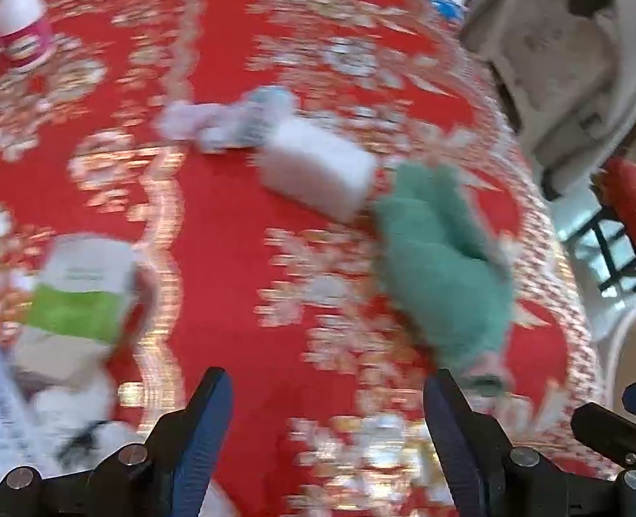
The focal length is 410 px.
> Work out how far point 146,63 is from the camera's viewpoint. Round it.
28 centimeters
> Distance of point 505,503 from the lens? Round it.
6 centimeters
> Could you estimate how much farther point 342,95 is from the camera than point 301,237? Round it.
7 centimeters
